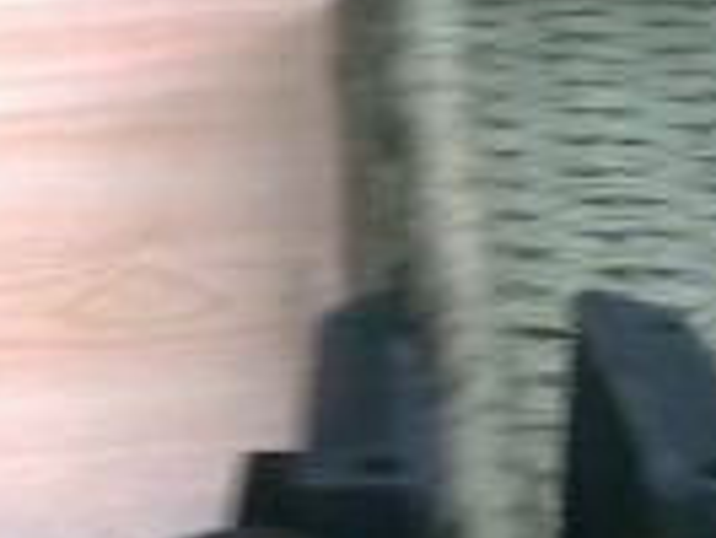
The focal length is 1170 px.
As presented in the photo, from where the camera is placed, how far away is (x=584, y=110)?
0.870 feet

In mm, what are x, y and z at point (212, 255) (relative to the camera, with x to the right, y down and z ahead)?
(-30, -2, 241)

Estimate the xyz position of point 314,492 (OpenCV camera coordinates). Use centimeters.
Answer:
(-0.3, 1.5, 7.9)

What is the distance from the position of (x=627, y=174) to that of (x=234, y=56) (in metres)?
0.098

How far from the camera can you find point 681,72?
0.275 m

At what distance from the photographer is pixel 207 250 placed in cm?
24.3

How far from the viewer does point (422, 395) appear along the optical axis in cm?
9.2

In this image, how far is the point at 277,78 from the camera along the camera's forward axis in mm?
277

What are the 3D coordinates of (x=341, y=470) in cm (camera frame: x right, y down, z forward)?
(-0.1, 1.4, 8.0)

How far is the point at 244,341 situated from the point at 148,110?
71 millimetres

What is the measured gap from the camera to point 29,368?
0.725ft

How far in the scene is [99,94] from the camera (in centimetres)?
27.3

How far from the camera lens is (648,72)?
274 millimetres

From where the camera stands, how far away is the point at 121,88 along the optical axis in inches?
10.78
